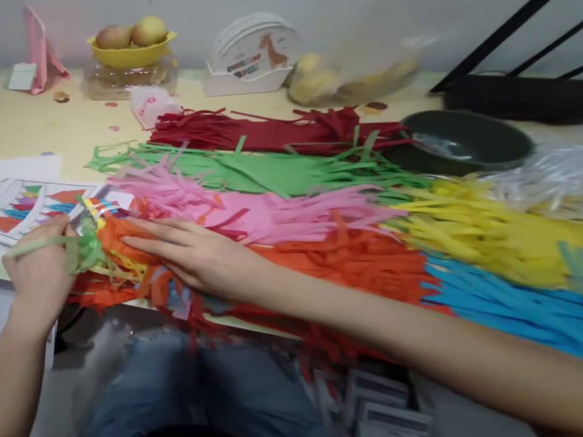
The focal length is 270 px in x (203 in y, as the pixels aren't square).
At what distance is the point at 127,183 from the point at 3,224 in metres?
0.230

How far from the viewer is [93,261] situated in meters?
0.236

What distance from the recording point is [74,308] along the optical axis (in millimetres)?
493

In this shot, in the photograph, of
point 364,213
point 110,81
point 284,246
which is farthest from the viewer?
point 110,81

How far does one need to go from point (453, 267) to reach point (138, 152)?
510 mm

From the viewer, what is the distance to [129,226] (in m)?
0.254

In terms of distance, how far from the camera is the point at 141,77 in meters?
0.599

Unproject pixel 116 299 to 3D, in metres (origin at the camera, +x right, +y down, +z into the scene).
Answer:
(-0.195, 0.149, 0.311)

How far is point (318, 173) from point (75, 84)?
65.3 centimetres

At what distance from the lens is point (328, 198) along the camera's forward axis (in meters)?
0.524

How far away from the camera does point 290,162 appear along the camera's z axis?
588 mm

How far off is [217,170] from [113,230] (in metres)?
0.301

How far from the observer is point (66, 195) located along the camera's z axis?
0.949 feet

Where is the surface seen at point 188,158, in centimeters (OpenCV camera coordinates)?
(-15.6, -15.0, 50.3)

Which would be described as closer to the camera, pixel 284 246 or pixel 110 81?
pixel 284 246

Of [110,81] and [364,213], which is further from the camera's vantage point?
[110,81]

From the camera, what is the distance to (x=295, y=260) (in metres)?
0.456

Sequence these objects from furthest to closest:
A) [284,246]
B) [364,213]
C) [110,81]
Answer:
[110,81] → [364,213] → [284,246]

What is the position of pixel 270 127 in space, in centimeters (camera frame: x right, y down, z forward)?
(-2.9, -24.6, 63.2)

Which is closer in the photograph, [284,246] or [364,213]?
[284,246]

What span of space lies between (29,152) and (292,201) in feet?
1.688

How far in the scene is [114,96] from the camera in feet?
1.843

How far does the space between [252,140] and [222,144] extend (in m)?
0.065
